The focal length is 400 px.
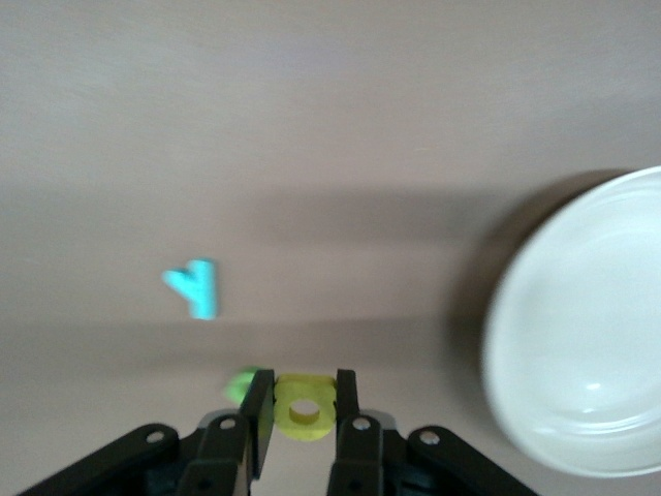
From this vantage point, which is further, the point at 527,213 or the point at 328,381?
the point at 527,213

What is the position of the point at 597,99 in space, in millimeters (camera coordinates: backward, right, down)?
(-219, 147, -83)

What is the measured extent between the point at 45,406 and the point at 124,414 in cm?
4.6

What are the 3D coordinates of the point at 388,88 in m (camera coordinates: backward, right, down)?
(-0.210, 0.029, -0.085)

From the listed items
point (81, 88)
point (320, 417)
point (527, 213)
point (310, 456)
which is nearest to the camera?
point (320, 417)

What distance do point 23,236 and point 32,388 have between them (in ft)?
0.308

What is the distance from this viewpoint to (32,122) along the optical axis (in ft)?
0.662

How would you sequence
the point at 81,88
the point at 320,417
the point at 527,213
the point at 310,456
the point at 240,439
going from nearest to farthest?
1. the point at 240,439
2. the point at 320,417
3. the point at 81,88
4. the point at 527,213
5. the point at 310,456

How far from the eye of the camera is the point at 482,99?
0.706 ft

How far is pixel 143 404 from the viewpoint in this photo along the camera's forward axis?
24.6 cm

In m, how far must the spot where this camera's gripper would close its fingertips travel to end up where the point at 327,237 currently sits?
0.093

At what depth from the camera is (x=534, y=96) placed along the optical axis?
0.711 ft

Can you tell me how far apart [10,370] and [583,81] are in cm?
36.6

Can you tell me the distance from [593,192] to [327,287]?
0.496ft

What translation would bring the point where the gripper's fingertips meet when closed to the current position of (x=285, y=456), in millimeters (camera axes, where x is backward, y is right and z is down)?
(-99, -21, 77)

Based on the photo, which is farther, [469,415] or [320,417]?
[469,415]

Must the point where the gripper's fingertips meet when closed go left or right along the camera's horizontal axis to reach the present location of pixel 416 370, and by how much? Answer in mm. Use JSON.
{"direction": "right", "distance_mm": 64}

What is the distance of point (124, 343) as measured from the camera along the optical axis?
0.235m

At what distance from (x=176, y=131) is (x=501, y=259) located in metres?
0.197

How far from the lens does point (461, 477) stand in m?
0.094

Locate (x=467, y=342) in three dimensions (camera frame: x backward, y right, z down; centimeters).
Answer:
(-25.0, 8.4, 5.8)

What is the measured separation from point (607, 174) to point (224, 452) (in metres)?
0.246

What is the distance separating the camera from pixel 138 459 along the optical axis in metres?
0.101

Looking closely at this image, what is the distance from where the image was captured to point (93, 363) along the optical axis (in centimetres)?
23.6

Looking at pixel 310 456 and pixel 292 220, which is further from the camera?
pixel 310 456

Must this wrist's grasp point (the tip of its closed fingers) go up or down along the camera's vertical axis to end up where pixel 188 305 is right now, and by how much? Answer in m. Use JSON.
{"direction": "up", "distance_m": 0.027}

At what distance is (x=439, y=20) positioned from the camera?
0.204 metres
